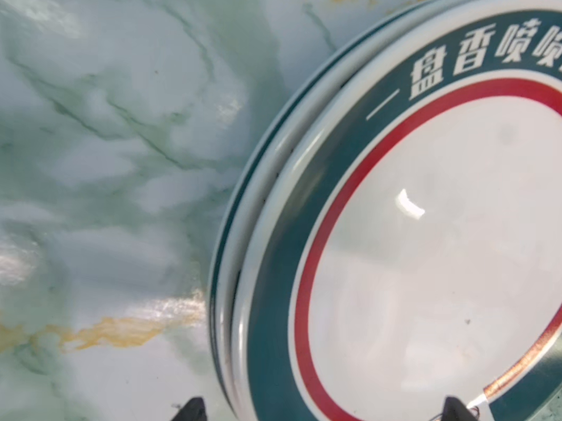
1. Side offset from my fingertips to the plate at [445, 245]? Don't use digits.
Five centimetres to the right.
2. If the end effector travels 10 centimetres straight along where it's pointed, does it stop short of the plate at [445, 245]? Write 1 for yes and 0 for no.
0
